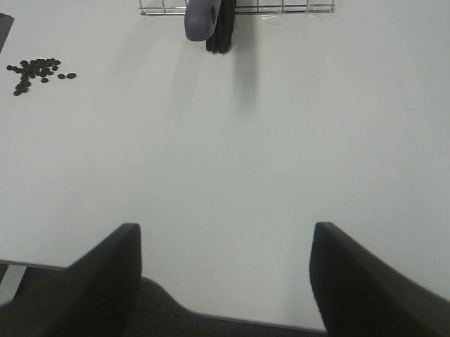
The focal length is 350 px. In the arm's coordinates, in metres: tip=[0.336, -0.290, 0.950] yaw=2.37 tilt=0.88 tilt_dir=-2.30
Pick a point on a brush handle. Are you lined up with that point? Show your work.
Brush handle: pixel (202, 12)
Going straight down, the gripper lands at: (234, 314)
Error right in the image ≈ -0.023 m
Error up in the image ≈ 0.253 m
Image right, in the arm's axes = (cos(yaw), sin(yaw)) = (cos(2.37), sin(2.37)) = (-0.717, 0.697)
Image up, in the arm's axes = (-sin(yaw), cos(yaw)) = (-0.697, -0.717)
Move = error right * image right + error up * image up = -0.023 * (-0.717, 0.697) + 0.253 * (-0.697, -0.717) = (-0.160, -0.197) m
Goal = tip + move = (0.336, -0.290) + (-0.160, -0.197) = (0.176, -0.487) m
Distance to move = sqrt((-0.160)^2 + (-0.197)^2) = 0.254 m
Lined up (within 0.02 m)? 0.254 >= 0.02, so no
